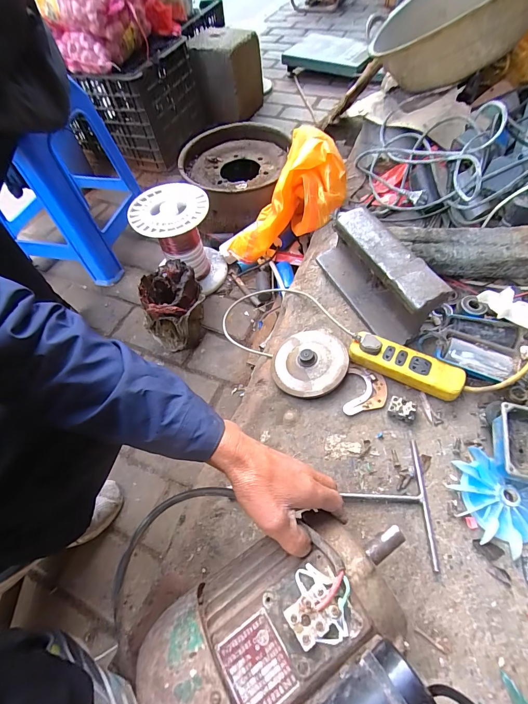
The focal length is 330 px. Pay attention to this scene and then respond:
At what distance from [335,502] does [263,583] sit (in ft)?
0.348

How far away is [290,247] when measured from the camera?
1016 mm

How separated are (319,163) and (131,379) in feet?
2.539

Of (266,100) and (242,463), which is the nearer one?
(242,463)

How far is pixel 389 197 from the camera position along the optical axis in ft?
2.730

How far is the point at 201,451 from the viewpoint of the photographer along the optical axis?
0.318m

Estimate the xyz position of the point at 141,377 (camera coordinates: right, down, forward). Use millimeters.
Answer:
(-115, 24, 312)

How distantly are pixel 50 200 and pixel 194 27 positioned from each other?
1347 mm

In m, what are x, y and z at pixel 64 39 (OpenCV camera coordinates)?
(-0.749, -1.173, 1.256)

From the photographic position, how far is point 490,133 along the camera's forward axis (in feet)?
2.201

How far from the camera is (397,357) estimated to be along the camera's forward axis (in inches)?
23.22

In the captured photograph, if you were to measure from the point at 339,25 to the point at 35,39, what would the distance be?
1936 millimetres

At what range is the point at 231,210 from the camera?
1.068m

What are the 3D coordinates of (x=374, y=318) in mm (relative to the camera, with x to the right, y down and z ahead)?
(225, -67, 677)

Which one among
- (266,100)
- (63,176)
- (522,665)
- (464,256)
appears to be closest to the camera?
(522,665)

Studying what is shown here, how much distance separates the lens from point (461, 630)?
420mm

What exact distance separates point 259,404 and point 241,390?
0.190 m

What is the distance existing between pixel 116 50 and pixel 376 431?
67.09 inches

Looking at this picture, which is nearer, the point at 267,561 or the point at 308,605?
the point at 308,605

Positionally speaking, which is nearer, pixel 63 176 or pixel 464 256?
pixel 464 256

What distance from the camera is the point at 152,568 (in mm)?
635

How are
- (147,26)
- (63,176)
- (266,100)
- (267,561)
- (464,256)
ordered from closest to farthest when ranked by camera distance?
(267,561) < (464,256) < (63,176) < (147,26) < (266,100)

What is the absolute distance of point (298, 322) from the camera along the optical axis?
2.409 feet
